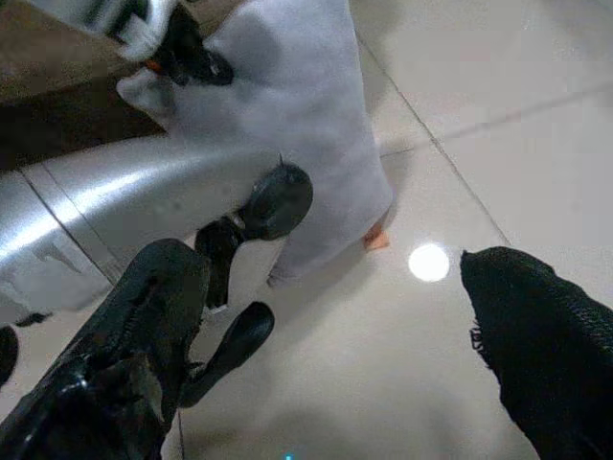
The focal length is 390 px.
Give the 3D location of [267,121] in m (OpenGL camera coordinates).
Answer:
(-0.040, 0.106, -0.400)

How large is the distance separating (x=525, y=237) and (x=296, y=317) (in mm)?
411

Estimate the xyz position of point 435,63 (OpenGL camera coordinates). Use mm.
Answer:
(300, 376, -905)

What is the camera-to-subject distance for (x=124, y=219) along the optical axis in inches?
10.66

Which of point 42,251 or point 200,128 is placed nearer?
point 42,251

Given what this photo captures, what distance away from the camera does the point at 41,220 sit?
236 mm

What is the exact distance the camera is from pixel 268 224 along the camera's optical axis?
0.40 metres

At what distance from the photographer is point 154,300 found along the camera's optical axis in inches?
2.87

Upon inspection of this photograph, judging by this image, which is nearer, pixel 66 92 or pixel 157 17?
pixel 157 17

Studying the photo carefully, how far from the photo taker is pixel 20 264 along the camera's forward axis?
9.14 inches

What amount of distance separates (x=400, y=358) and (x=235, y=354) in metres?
0.25

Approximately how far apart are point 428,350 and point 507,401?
54.3 centimetres

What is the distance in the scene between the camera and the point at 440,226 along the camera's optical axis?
68.7 cm

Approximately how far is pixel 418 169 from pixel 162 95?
0.53 meters

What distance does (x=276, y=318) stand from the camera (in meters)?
0.64

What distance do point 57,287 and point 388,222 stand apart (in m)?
0.55

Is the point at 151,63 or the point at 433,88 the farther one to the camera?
the point at 433,88

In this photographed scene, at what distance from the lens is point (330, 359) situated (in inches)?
23.60

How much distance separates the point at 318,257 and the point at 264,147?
255 millimetres

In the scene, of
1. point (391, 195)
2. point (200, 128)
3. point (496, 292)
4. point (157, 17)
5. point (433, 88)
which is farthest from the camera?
point (433, 88)

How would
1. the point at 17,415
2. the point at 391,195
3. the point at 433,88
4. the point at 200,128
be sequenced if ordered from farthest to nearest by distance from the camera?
1. the point at 433,88
2. the point at 391,195
3. the point at 200,128
4. the point at 17,415

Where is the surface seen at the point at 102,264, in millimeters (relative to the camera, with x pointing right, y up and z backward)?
(-140, -27, -267)

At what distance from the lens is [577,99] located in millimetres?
819
